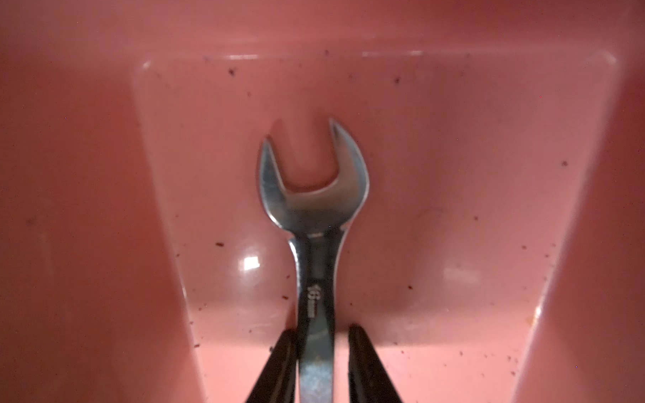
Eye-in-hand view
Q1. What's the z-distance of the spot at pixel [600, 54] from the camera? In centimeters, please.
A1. I'd say 6.7 centimeters.

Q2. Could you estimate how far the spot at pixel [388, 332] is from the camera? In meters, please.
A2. It's roughly 0.086 meters from the lens.

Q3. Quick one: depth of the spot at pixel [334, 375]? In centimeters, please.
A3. 9.1 centimeters.

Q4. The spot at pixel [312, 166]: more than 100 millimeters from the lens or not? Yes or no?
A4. No

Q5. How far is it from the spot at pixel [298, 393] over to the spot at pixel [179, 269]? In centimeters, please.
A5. 6.1 centimeters

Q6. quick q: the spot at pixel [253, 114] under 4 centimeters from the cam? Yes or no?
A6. No

